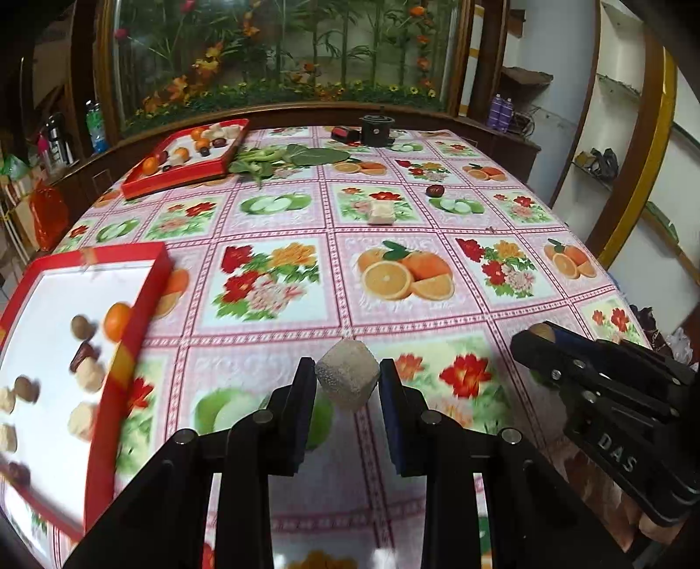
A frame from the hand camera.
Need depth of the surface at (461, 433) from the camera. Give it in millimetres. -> 69
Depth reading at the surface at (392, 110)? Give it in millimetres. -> 1070
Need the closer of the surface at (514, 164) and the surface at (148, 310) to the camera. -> surface at (148, 310)
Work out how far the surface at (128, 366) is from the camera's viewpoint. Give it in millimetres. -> 141
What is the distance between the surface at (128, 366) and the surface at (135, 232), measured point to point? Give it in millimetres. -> 218
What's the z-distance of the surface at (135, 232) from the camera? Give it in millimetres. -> 265
